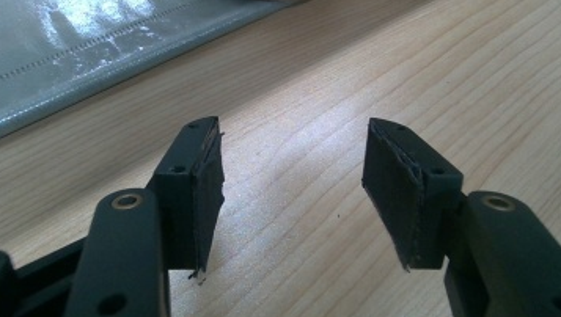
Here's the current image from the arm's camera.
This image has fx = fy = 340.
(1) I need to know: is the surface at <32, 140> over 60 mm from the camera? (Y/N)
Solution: Y
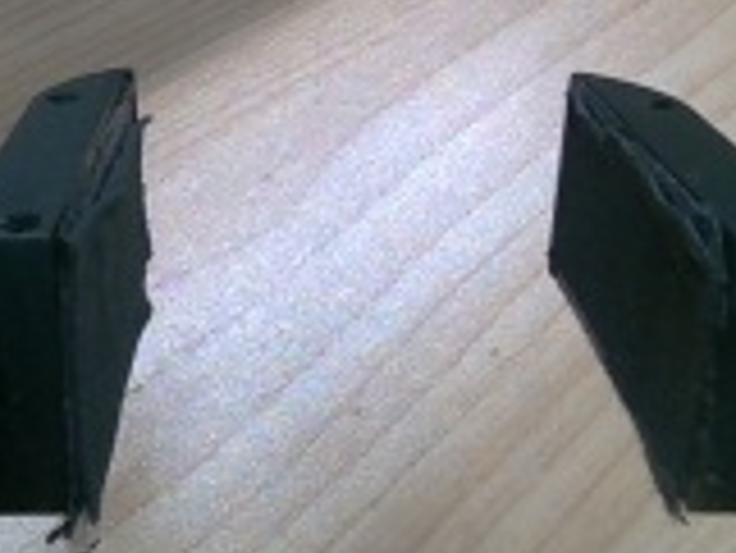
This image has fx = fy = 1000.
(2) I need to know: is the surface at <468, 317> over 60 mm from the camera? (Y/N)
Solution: Y
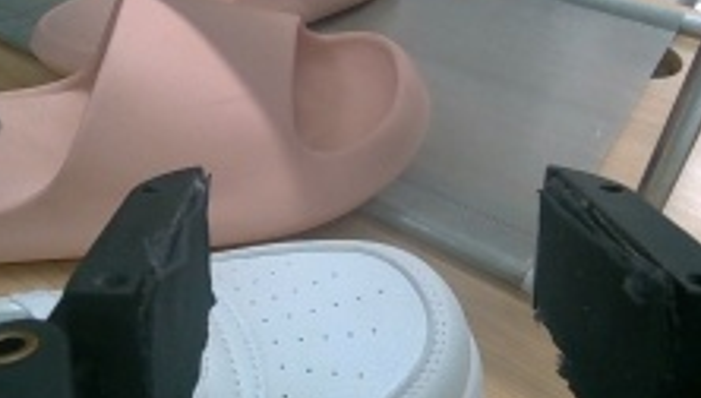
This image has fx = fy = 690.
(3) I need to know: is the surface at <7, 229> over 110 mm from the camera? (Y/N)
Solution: Y
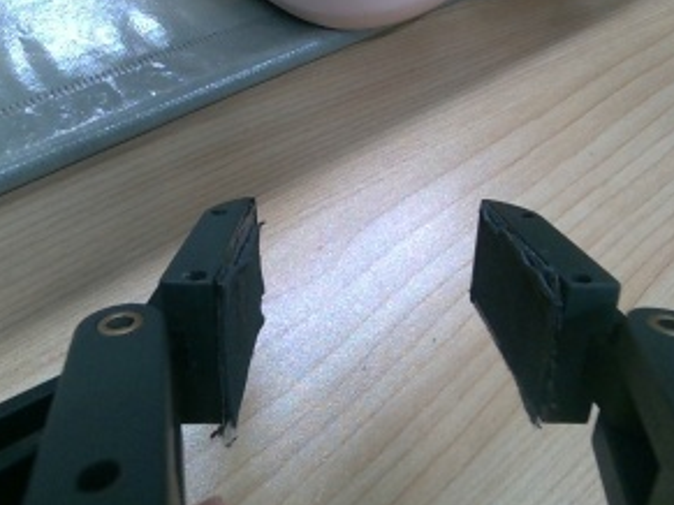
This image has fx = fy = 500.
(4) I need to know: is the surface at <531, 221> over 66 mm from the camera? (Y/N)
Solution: Y
